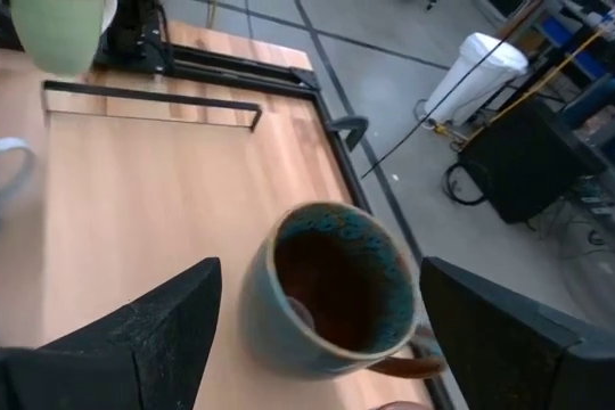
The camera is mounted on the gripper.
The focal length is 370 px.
[request] Would moving right or moving left take the gripper toward the handle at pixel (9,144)?
A. right
B. left
[reply] B.
[request] For the handle to end up at the dark mug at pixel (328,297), does it shift right or left?
A. right
B. left
[reply] A.
[request] To drag the dark mug across to the handle, does it go up or down in the image?
A. up
B. down
[reply] A.
